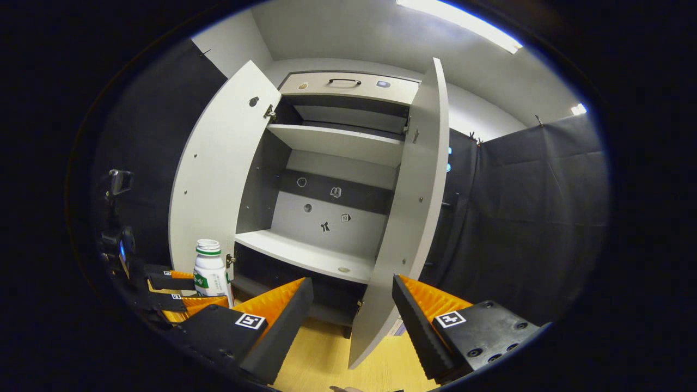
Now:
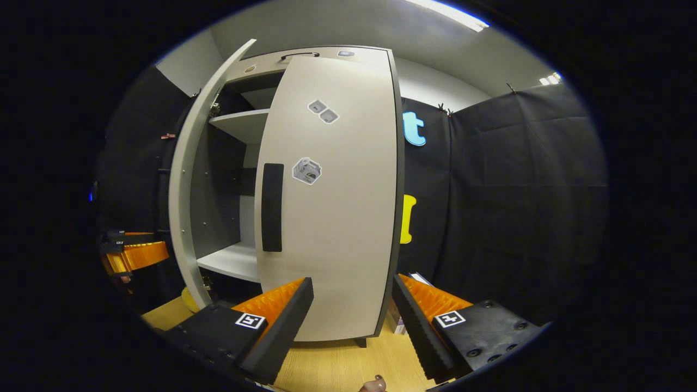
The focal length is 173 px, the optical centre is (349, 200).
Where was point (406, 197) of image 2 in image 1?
hidden
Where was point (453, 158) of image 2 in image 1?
[475, 188]
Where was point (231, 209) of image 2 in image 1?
[269, 200]
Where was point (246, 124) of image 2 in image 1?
[299, 135]
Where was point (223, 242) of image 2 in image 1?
[257, 225]
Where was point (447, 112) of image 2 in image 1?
[477, 141]
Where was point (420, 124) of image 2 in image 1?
[450, 151]
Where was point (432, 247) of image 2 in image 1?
[438, 270]
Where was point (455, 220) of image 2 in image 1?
[464, 246]
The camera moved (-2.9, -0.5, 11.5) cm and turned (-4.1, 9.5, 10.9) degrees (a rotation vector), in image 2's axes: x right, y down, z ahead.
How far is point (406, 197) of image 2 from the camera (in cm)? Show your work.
Match in image 1: hidden, so can't triangulate
Depth ≈ 94.1 cm
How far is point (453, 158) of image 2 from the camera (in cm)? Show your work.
Match in image 1: (475, 188)
Lens distortion: too large to triangulate
Depth ≈ 95.0 cm
